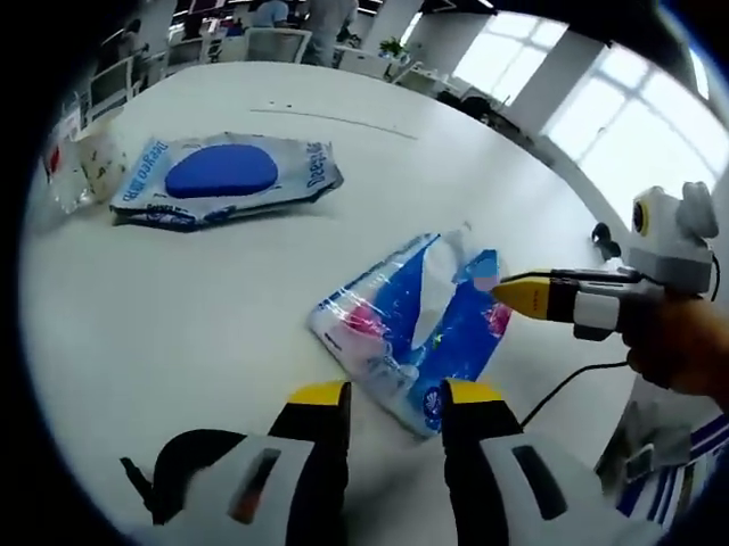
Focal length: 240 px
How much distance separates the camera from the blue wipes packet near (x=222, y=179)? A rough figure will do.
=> 153 millimetres
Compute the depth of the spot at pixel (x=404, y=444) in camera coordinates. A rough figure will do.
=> 117 millimetres
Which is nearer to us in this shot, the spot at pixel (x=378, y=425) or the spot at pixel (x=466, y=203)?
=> The spot at pixel (x=378, y=425)
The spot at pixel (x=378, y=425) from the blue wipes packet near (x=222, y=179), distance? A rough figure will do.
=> 215 millimetres
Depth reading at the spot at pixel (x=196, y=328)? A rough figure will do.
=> 104 millimetres
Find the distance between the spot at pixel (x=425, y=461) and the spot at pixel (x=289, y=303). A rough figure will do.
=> 128 millimetres
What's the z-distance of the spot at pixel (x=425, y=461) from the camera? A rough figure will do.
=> 114 millimetres
